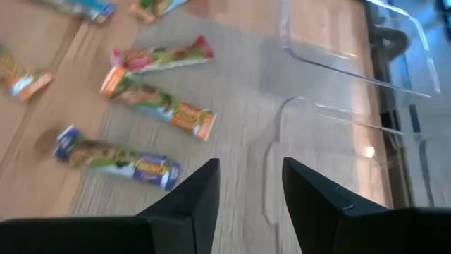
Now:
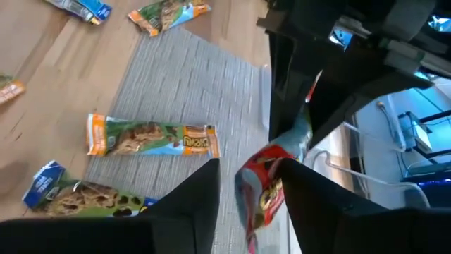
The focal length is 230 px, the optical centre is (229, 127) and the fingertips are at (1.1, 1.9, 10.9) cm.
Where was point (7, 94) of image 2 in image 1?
[41, 81]
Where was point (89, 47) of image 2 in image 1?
[99, 40]
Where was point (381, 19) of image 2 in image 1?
out of view
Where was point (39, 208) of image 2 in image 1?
[65, 159]
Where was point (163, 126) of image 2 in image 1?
[163, 93]
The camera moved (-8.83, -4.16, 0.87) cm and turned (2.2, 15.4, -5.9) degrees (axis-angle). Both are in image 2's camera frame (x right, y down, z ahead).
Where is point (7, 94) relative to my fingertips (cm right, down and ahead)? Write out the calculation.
Same point in image 1: (41, 81)
Lens distortion: small
With the camera's turn undone = (41, 81) rotated by (-2.2, -15.4, 5.9) degrees = (-84, 48)
Shift in x = -84 - 7 = -91 px
Pixels from centre = -84 - 229 = -313 px
Depth = (focal length × move right - pixels from centre × move ahead) / shift = (230 × (-8.83) - (-313) × 0.87) / (-91) = (-2030.9 - (-272.31)) / (-91) = -1758.59 / (-91) = 19.3 cm
Right of the camera ≈ -18.9 cm
Down from the camera ≈ -2.8 cm
From the fingertips = (right, down, depth) - fingertips = (-18.9, -2.8, 19.3) - (1.1, 1.9, 10.9) = (-20.0, -4.7, 8.4) cm
Between the fingers? no
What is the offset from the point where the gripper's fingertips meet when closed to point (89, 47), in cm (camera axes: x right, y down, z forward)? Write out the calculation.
Same point in image 1: (99, 40)
Lens distortion: small
With the camera's turn undone = (99, 40) rotated by (-2.2, -15.4, 5.9) degrees = (16, 13)
Shift in x = 16 - 89 = -73 px
Pixels from centre = 16 - 229 = -213 px
Depth = (focal length × move right - pixels from centre × move ahead) / shift = (230 × (-8.83) - (-213) × 0.87) / (-73) = (-2030.9 - (-185.31)) / (-73) = -1845.59 / (-73) = 25.3 cm
Right of the camera ≈ -15.6 cm
Down from the camera ≈ -8.9 cm
From the fingertips = (right, down, depth) - fingertips = (-15.6, -8.9, 25.3) - (1.1, 1.9, 10.9) = (-16.7, -10.8, 14.4) cm
Between the fingers? no
